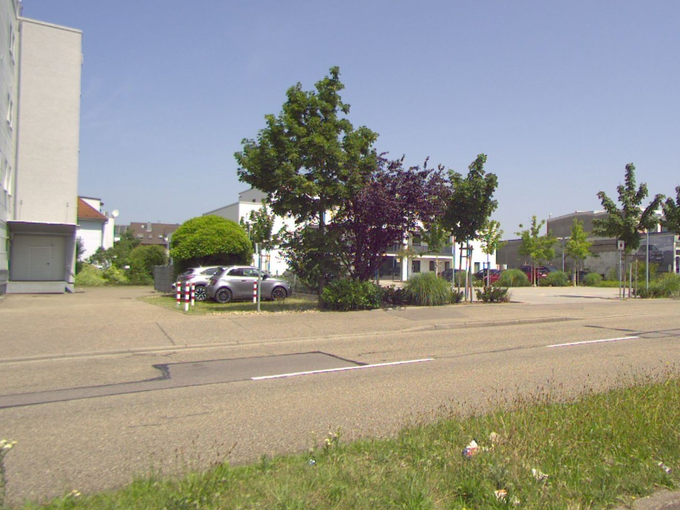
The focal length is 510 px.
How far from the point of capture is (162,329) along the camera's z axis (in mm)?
11704

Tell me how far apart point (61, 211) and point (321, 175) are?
2248cm

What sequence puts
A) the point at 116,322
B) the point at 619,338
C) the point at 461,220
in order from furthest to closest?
the point at 461,220, the point at 116,322, the point at 619,338

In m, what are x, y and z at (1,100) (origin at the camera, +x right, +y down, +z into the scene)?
(-15.97, -7.09, 26.08)

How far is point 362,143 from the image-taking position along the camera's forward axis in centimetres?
1616

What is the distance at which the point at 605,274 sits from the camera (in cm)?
4598

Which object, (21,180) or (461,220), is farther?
(21,180)

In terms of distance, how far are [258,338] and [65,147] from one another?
25721mm

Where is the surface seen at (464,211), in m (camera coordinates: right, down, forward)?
(4.45, -1.47, 17.96)

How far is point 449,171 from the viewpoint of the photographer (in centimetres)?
1789

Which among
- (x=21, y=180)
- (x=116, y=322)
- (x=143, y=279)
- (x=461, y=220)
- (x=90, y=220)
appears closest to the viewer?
(x=116, y=322)

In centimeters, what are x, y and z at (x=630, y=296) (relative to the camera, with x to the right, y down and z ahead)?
(1334, 181, 2248)

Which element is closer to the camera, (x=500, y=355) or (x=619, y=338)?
(x=500, y=355)

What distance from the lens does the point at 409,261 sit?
194 ft

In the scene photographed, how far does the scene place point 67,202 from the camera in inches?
1228

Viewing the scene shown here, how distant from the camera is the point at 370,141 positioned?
53.8 ft

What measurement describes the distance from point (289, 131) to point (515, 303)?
9.93 meters

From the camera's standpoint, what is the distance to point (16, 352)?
9241mm

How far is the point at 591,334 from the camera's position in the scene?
11.3m

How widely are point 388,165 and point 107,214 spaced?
5629 cm

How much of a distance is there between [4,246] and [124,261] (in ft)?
83.4

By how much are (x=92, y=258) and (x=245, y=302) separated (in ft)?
134

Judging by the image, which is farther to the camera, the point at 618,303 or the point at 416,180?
the point at 618,303
